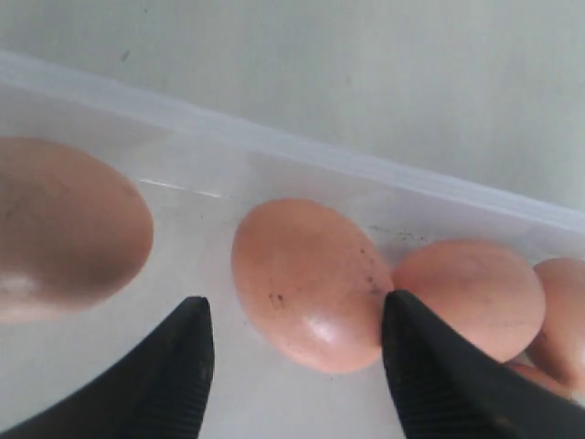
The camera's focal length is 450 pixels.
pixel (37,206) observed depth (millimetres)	103
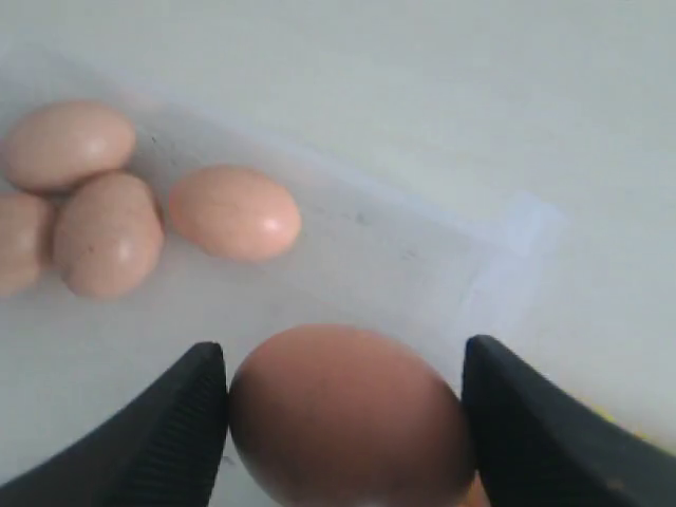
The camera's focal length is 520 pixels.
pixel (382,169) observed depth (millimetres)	270
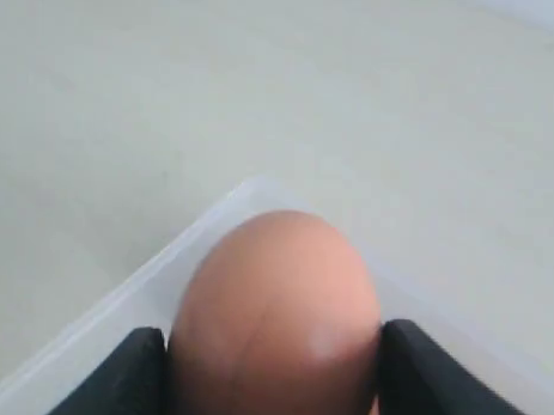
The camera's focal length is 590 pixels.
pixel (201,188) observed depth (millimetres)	343
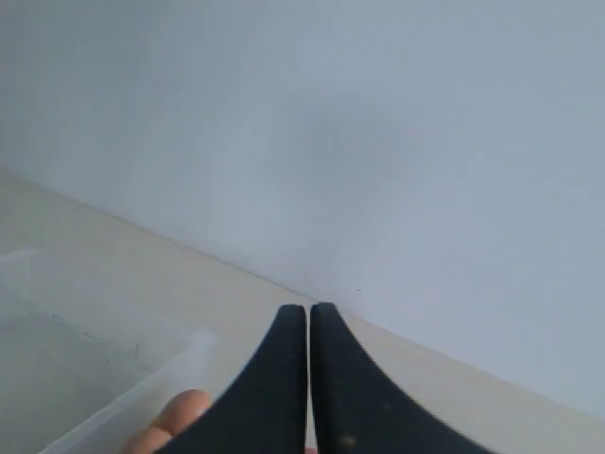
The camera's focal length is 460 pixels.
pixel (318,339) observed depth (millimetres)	98
